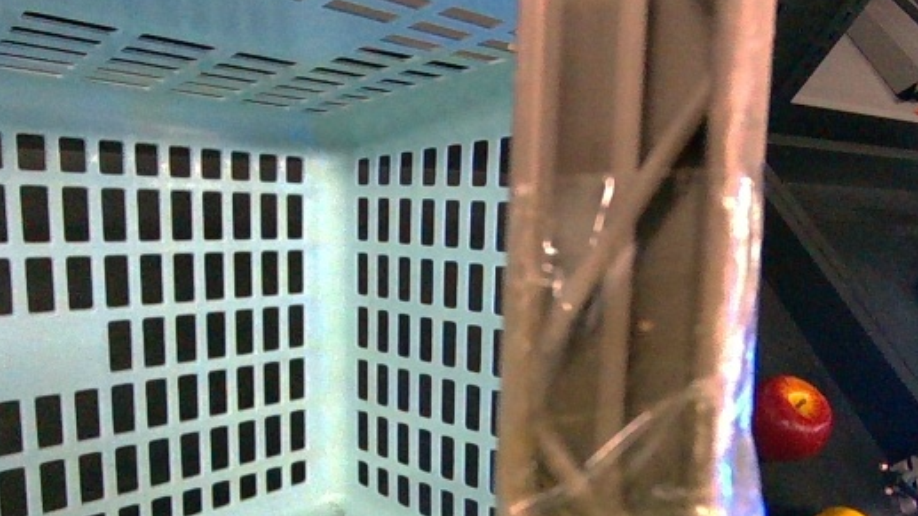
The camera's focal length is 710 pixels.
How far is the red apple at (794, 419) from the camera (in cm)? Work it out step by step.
True size ≈ 8.3 cm
Endpoints: (794, 376), (794, 460)
Size in the image = 460 - 376 = 84 px
Distance = focal length · true size / size in the image = 710 · 8.3 / 84 = 70.2 cm
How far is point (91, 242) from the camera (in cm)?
28.9
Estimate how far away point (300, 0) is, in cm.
19.5
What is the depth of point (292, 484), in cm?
37.6
